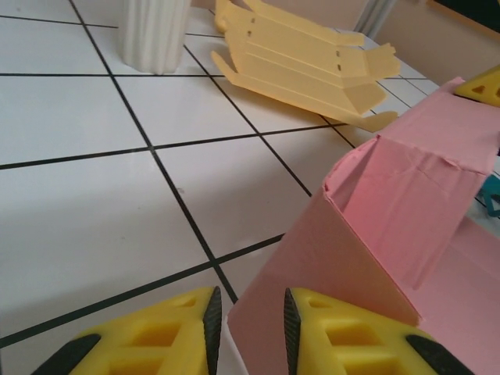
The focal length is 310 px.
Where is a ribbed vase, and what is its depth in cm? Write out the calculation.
Pixel: (151, 27)
Endpoints: (119, 27), (183, 39)
Size in pixels = √((183 - 119)² + (39 - 27)²) = 65 px
Actual size ≈ 5.7 cm
Depth = focal length × actual size / size in pixels = 310 × 5.7 / 65 = 27.2 cm
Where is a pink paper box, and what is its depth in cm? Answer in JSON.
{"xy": [384, 242], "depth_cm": 12.3}
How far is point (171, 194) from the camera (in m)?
0.199
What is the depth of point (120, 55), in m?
0.294
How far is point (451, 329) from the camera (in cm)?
19.4
